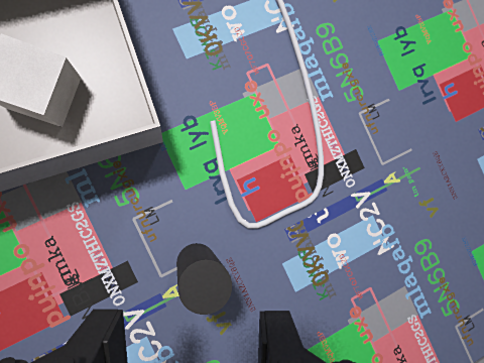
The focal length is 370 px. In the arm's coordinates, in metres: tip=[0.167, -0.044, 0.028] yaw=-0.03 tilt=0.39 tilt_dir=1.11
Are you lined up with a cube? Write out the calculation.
Cube: pixel (30, 81)
Going straight down, the gripper lands at: (186, 297)
Error right in the image ≈ -0.086 m
Error up in the image ≈ 0.109 m
Image right, in the arm's axes = (cos(yaw), sin(yaw)) = (cos(-0.03), sin(-0.03)) = (1.000, -0.030)
Image up, in the arm's axes = (-sin(yaw), cos(yaw)) = (0.030, 1.000)
Move = error right × image right + error up × image up = -0.086 × (1.000, -0.030) + 0.109 × (0.030, 1.000) = (-0.083, 0.112) m
Target = tip + move = (0.167, -0.044) + (-0.083, 0.112) = (0.084, 0.068) m
Length of the move = √((-0.083)² + 0.112²) = 0.139 m
Lined up (within 0.02 m)? 0.139 ≥ 0.02, so no
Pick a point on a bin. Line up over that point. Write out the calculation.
Bin: pixel (13, 136)
Going straight down, the gripper lands at: (186, 297)
Error right in the image ≈ -0.108 m
Error up in the image ≈ 0.084 m
Image right, in the arm's axes = (cos(yaw), sin(yaw)) = (cos(-0.03), sin(-0.03)) = (1.000, -0.030)
Image up, in the arm's axes = (-sin(yaw), cos(yaw)) = (0.030, 1.000)
Move = error right × image right + error up × image up = -0.108 × (1.000, -0.030) + 0.084 × (0.030, 1.000) = (-0.105, 0.087) m
Target = tip + move = (0.167, -0.044) + (-0.105, 0.087) = (0.062, 0.043) m
Length of the move = √((-0.105)² + 0.087²) = 0.136 m
Lined up to begin with (within 0.02 m)? 0.136 ≥ 0.02, so no
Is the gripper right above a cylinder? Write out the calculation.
Cylinder: pixel (202, 279)
Going straight down, the gripper lands at: (186, 297)
Error right in the image ≈ 0.007 m
Error up in the image ≈ 0.008 m
Image right, in the arm's axes = (cos(yaw), sin(yaw)) = (cos(-0.03), sin(-0.03)) = (1.000, -0.030)
Image up, in the arm's axes = (-sin(yaw), cos(yaw)) = (0.030, 1.000)
Move = error right × image right + error up × image up = 0.007 × (1.000, -0.030) + 0.008 × (0.030, 1.000) = (0.007, 0.008) m
Target = tip + move = (0.167, -0.044) + (0.007, 0.008) = (0.174, -0.036) m
Length of the move = √(0.007² + 0.008²) = 0.011 m
Lined up (within 0.02 m)? 0.011 < 0.02, so yes
